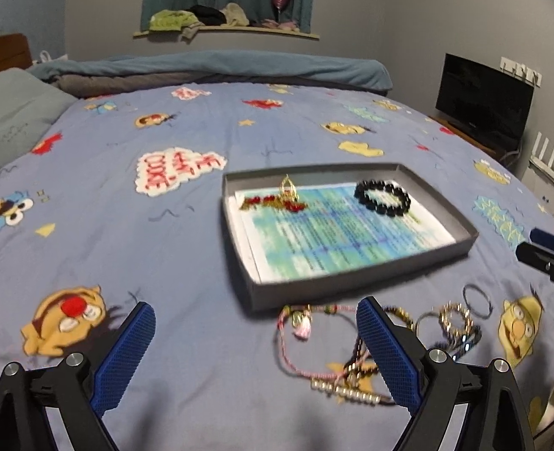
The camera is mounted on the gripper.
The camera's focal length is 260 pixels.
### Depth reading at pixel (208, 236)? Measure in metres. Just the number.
0.277

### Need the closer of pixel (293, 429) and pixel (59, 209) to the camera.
pixel (293, 429)

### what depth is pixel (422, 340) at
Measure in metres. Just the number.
0.192

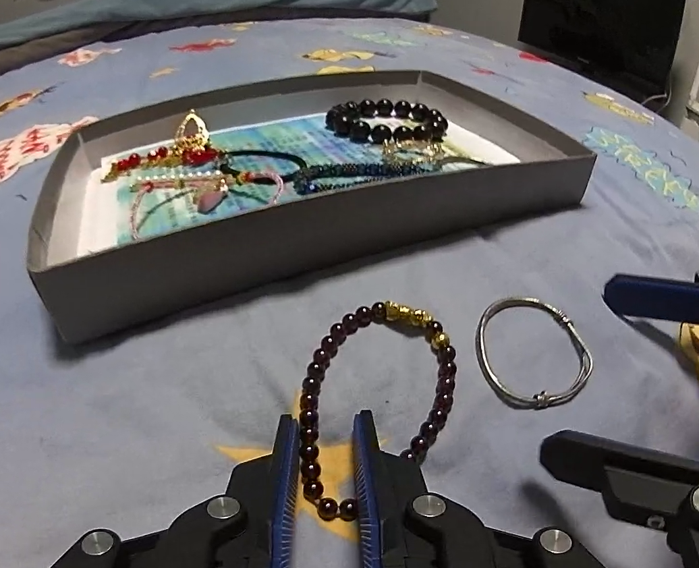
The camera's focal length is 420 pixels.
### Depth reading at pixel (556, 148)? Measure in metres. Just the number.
0.244

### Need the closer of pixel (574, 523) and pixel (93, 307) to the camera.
pixel (574, 523)

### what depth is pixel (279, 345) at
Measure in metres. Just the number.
0.137

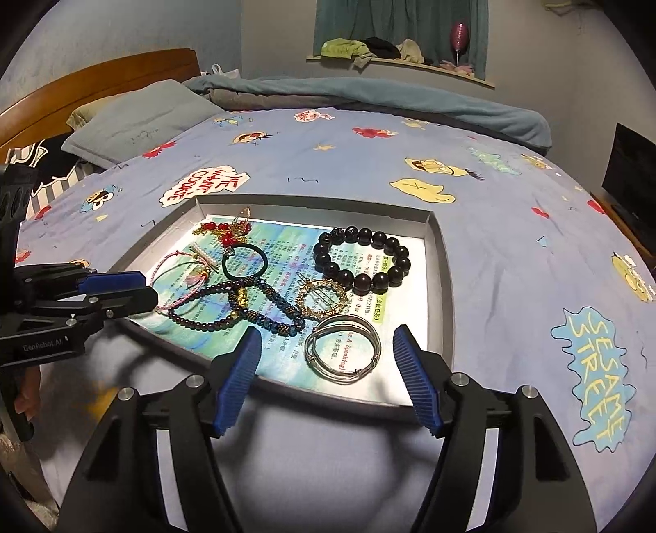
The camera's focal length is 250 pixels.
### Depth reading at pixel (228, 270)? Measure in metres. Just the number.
0.229

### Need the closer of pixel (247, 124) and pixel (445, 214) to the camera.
pixel (445, 214)

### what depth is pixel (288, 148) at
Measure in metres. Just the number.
0.515

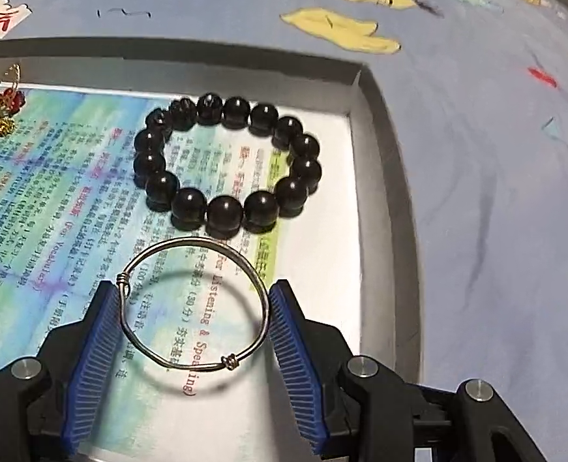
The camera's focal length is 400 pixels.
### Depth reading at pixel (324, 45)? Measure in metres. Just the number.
0.279

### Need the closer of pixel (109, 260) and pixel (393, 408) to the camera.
pixel (393, 408)

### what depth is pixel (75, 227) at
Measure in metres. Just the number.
0.149

